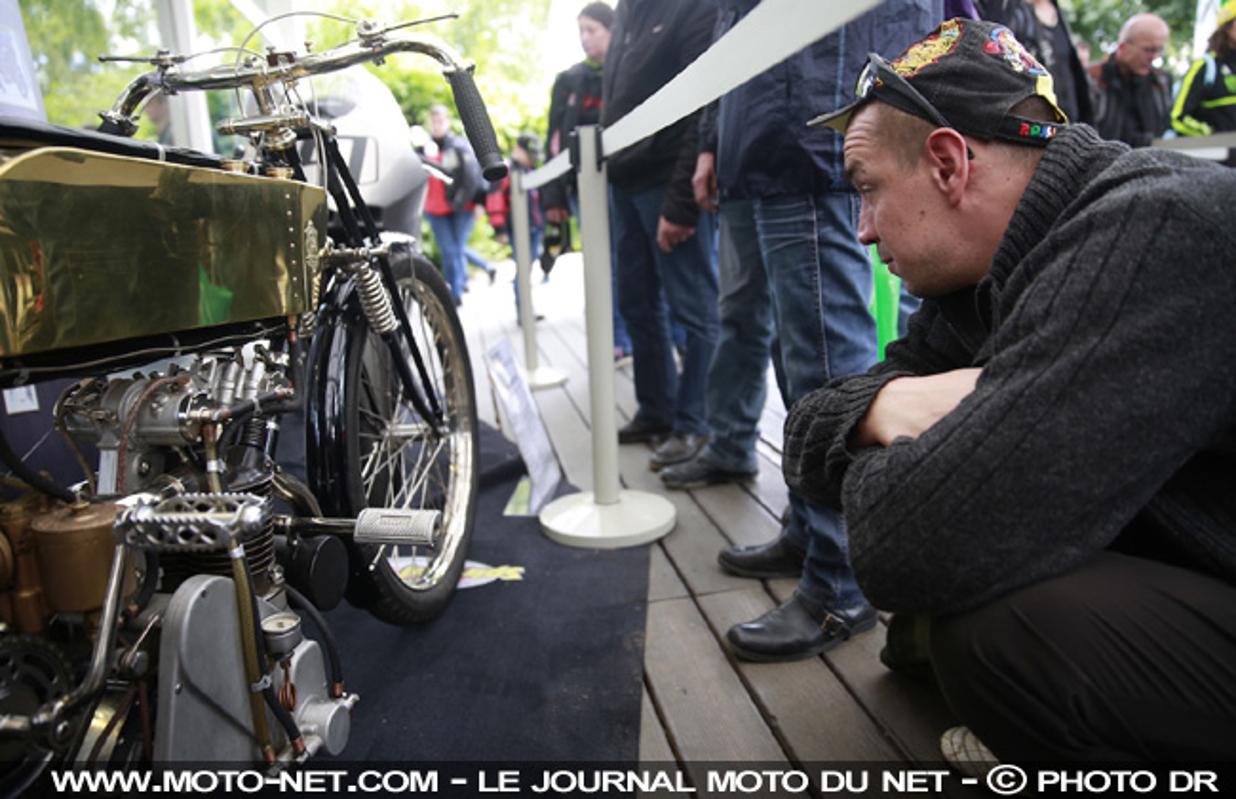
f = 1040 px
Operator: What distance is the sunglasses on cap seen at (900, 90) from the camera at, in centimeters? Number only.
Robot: 103.0
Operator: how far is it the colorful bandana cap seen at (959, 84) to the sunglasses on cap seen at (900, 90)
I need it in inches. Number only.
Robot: 2.2
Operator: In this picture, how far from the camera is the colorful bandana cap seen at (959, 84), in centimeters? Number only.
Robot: 100.6
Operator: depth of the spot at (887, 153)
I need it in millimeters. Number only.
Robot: 1059
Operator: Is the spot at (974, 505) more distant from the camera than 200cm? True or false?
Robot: False.
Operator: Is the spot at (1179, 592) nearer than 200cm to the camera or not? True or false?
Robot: True.
